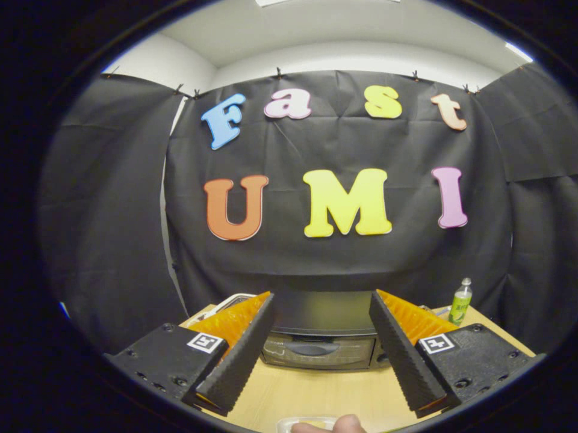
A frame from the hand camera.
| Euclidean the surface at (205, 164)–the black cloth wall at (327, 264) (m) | 0.773 |
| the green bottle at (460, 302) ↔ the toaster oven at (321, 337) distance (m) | 0.449 |
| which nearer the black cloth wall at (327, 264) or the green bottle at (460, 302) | green bottle |
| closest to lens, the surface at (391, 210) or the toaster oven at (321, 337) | toaster oven at (321, 337) |
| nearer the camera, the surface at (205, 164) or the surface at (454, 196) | surface at (454, 196) |
